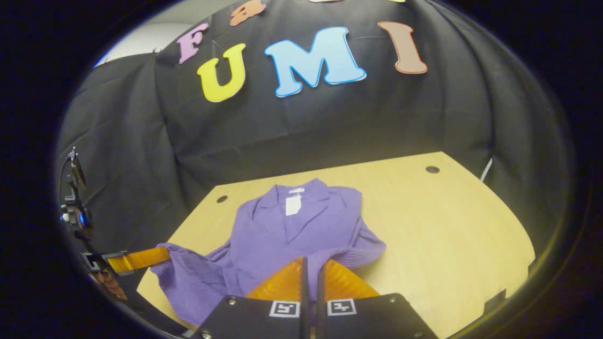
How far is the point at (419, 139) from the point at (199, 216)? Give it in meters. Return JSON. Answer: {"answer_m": 0.946}
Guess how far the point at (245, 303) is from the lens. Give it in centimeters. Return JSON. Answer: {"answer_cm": 6.0}
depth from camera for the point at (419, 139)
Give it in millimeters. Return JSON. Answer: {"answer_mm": 565}
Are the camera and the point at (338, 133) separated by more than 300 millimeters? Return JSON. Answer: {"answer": true}
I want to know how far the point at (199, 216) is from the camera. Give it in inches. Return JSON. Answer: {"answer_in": 22.4}
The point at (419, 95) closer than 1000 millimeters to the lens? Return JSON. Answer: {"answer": true}
